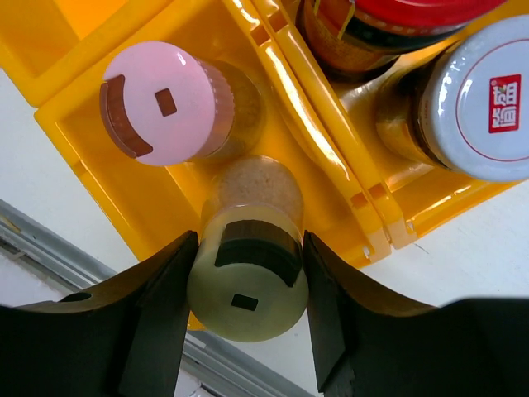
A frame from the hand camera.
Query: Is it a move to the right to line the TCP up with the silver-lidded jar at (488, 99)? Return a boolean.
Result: True
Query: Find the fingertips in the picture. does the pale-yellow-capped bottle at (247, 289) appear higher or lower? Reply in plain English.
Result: In the picture, the pale-yellow-capped bottle at (247, 289) appears lower than the fingertips.
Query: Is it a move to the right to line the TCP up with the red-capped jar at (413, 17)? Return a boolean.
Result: True
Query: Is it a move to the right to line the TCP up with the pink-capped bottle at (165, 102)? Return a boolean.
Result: False
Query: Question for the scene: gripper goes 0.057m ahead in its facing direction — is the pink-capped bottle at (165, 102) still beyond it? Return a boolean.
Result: False
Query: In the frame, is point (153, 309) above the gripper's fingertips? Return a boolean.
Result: False.
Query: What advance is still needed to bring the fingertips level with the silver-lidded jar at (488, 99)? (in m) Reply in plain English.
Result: Approx. 0.026m.
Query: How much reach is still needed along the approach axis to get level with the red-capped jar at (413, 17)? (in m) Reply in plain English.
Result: Still 0.009m.
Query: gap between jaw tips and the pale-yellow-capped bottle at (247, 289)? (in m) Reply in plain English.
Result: Something like 0.039m.
